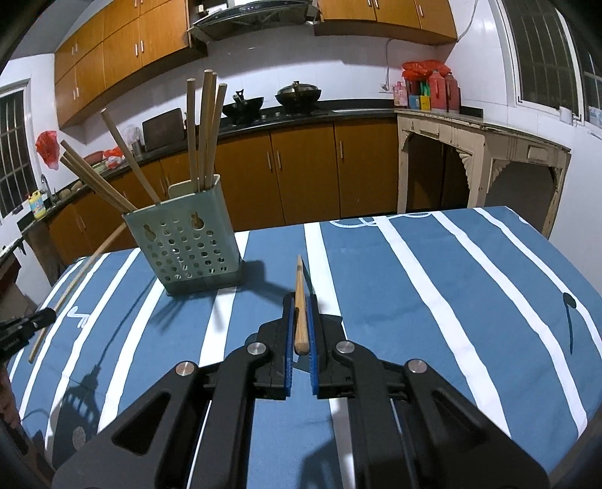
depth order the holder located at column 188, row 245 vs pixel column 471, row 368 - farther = holder located at column 188, row 245
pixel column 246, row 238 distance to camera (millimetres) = 424
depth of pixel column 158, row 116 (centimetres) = 155.7
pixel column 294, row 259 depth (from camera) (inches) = 14.1
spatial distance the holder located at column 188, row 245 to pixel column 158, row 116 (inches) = 81.0
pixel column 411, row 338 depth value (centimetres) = 21.4
